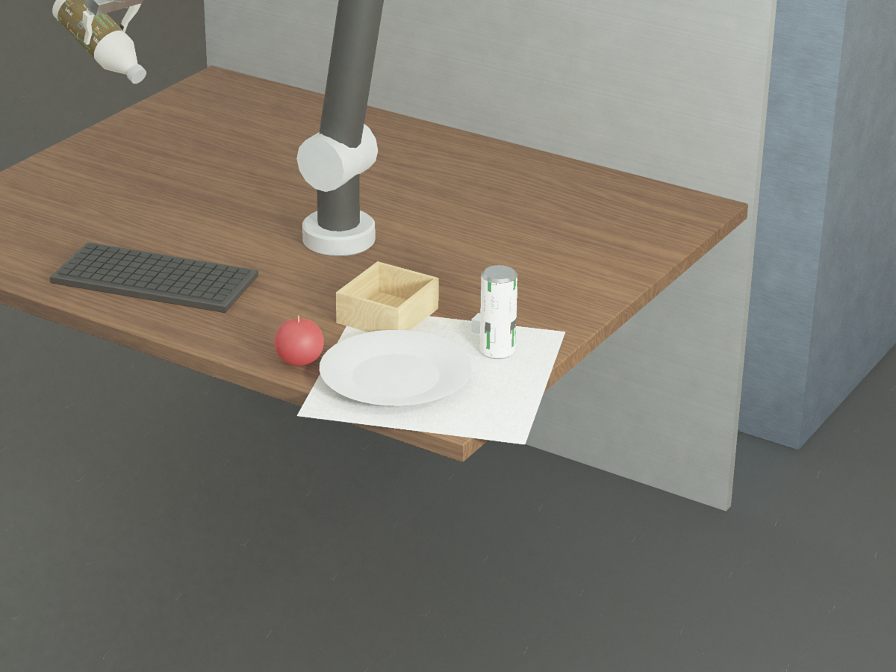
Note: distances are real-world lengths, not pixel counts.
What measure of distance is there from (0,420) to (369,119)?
3.177 feet

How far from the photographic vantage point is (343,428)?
4.14 meters

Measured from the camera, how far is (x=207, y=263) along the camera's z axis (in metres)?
3.35

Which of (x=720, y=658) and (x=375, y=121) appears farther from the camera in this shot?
(x=375, y=121)

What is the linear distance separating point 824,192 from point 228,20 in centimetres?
119.0

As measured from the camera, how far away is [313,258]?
11.168ft

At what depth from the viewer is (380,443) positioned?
4.10m

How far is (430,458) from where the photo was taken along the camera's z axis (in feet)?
13.30

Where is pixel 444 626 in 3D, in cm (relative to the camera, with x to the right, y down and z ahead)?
(-0.6, 49.5, 358.5)

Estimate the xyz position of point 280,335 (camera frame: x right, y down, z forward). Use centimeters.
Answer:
(-24.5, -0.1, 306.9)

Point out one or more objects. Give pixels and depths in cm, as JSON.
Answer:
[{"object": "plate", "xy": [396, 367], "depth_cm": 308.7}, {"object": "can", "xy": [498, 311], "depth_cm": 307.7}]

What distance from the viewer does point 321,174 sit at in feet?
11.01

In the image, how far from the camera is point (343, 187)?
337.7 cm

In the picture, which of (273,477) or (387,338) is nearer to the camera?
(387,338)

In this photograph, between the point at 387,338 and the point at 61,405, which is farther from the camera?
the point at 61,405

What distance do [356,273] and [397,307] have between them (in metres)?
0.14

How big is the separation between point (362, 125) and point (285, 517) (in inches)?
34.16

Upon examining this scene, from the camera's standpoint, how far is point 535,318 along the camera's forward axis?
10.611 feet
